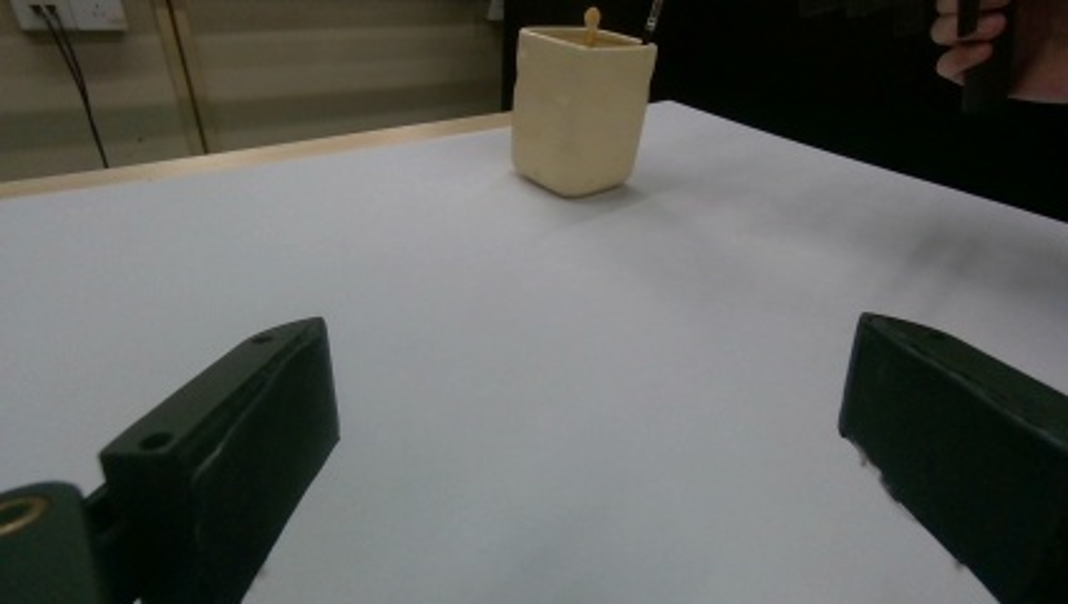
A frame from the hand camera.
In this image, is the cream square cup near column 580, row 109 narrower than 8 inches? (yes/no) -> Yes
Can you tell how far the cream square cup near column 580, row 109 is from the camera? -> 378 millimetres
